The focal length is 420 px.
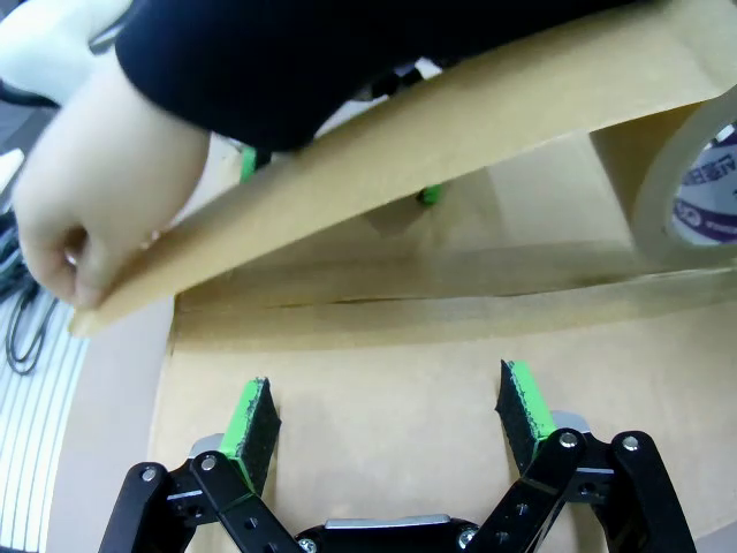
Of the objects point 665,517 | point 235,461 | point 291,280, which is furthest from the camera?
point 291,280

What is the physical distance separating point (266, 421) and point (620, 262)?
172mm

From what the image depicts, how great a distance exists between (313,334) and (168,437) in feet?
0.25

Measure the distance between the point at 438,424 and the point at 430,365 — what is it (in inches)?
0.96

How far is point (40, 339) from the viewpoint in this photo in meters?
0.49

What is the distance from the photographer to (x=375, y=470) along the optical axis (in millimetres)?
140

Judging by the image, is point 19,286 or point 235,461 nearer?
point 235,461

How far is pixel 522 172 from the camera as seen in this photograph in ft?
0.72

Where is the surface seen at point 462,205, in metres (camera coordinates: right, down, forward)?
(0.048, -0.040, 0.210)

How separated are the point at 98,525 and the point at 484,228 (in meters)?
0.33

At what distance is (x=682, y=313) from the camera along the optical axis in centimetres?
16.0

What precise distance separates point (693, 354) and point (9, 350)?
2.579 ft

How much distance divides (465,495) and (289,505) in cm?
6.2

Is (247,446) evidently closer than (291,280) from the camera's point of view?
Yes

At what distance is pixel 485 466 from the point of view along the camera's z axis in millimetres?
128

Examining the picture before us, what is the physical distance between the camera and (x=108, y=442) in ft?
0.87

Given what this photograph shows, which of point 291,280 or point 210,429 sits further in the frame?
point 291,280

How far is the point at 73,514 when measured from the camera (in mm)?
230

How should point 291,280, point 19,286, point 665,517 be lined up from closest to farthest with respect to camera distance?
point 665,517
point 291,280
point 19,286

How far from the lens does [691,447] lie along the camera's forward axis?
115 mm

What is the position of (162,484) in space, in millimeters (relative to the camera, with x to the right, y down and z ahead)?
(-52, 50, 89)

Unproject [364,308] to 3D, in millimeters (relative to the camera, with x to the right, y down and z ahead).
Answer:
(-2, 10, 180)

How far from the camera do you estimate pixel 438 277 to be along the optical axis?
18.6cm
